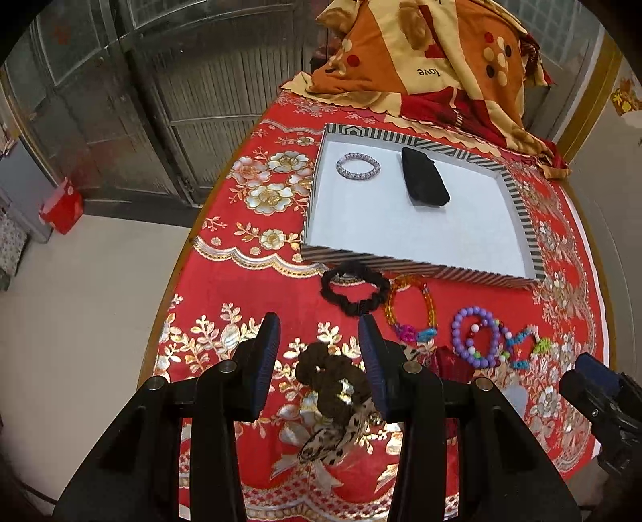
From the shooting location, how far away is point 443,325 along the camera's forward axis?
0.24 meters

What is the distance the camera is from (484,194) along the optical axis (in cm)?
33.6

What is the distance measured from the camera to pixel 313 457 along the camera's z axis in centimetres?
14.7

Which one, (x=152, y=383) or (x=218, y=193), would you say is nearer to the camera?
(x=152, y=383)

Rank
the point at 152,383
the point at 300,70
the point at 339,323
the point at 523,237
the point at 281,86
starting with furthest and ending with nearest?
the point at 300,70
the point at 281,86
the point at 523,237
the point at 339,323
the point at 152,383

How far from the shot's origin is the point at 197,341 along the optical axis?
0.23m

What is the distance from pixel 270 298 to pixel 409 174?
0.25 metres

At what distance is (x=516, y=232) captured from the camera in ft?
0.98

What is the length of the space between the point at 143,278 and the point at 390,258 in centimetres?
141.3

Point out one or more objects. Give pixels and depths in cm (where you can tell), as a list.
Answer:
- black velvet cushion [424,176]: 30.1 cm
- black scrunchie [355,290]: 26.0 cm
- striped shallow tray [401,263]: 24.1 cm
- purple bead bracelet [475,339]
- orange-and-yellow bead bracelet [409,304]
- blue-and-green bead strand [526,345]

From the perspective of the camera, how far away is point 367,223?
298 mm

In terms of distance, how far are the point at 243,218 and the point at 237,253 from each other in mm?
51

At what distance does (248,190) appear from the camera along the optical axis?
12.58 inches

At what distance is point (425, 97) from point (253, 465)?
0.70 m

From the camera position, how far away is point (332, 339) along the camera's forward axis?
9.34 inches

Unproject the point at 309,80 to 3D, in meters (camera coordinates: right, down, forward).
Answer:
(-0.018, -0.424, 0.464)

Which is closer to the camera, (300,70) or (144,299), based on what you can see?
(300,70)

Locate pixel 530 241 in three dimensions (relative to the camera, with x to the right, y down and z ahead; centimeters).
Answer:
(31.8, -3.2, 26.8)
